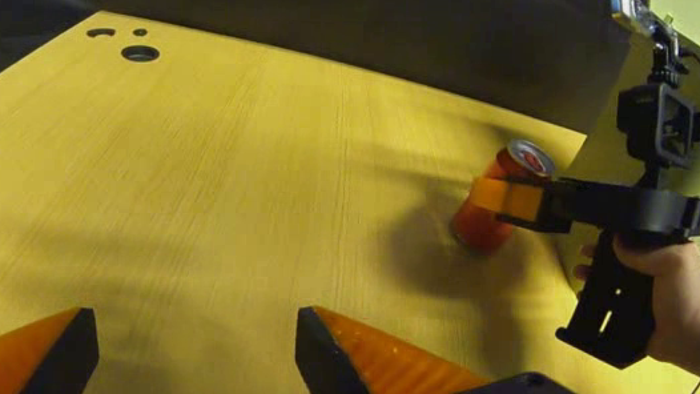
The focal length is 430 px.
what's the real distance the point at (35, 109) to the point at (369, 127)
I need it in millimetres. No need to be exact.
403 millimeters
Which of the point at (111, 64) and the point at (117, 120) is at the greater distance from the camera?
the point at (111, 64)
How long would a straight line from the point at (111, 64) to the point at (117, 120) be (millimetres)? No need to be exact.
141 millimeters
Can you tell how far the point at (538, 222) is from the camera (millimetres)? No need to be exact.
316 millimeters
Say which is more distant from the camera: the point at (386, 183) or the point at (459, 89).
the point at (459, 89)
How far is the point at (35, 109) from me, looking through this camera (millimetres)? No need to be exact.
354 millimeters
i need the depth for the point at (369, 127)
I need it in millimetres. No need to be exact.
541 millimeters
